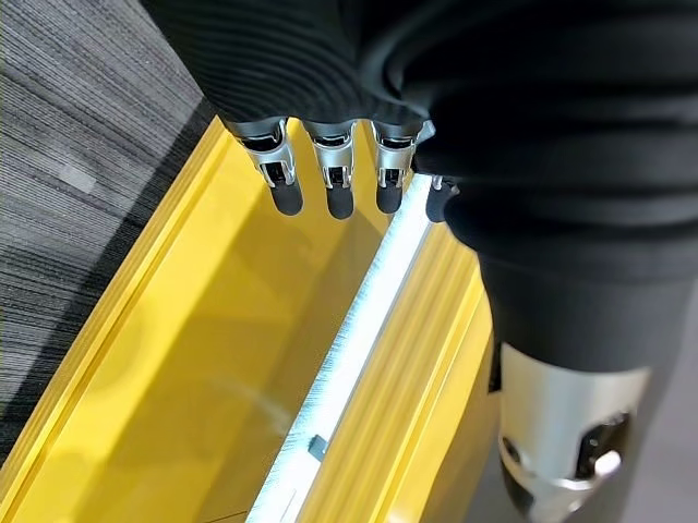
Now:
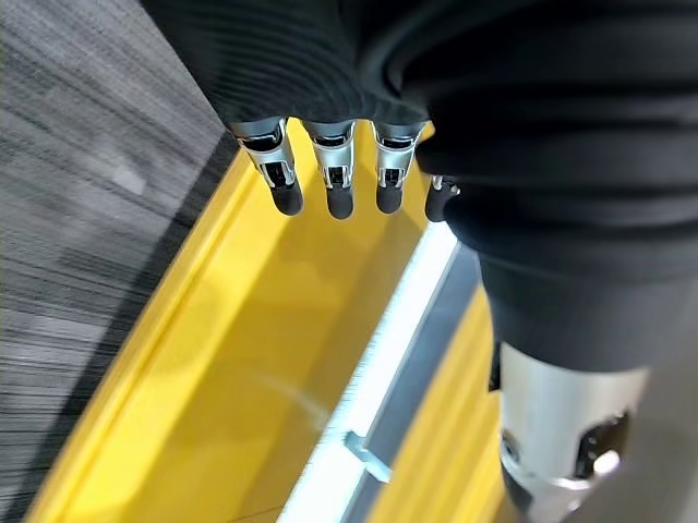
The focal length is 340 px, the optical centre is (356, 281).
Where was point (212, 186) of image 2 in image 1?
[165, 187]
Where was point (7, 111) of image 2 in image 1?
out of view
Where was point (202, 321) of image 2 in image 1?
[151, 321]
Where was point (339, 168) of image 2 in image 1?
on the gripper
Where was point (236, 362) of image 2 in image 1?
[189, 363]
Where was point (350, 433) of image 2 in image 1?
[316, 438]
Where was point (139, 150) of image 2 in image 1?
[88, 148]
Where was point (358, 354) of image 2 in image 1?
[320, 357]
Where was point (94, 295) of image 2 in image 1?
[37, 297]
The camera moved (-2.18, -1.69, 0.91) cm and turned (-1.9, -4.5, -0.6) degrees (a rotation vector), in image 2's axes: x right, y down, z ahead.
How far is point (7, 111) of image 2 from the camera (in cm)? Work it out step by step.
In image 1: out of view, so can't triangulate
Depth ≈ 34.0 cm
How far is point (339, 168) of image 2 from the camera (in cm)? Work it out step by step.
In image 1: it moves with the camera, so can't triangulate
Depth ≈ 16.3 cm
